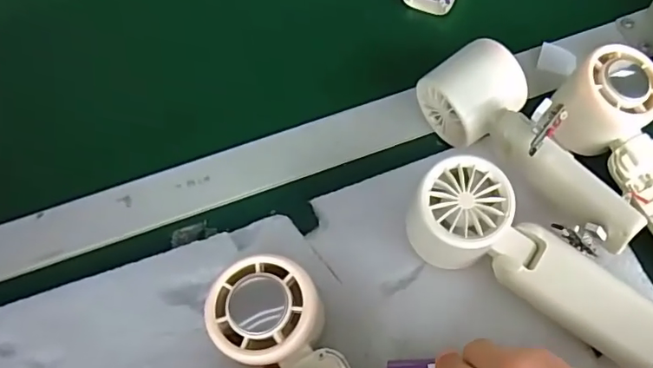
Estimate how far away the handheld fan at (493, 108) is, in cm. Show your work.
Opposite edges: (457, 51), (619, 253)
Real size ~ 16.6 cm
Size in pixels = sqrt((619 - 457)**2 + (253 - 51)**2) = 259 px
Focal length ~ 530 px
Distance from the camera = focal length * real size / size in pixels = 530 * 16.6 / 259 = 34.0 cm
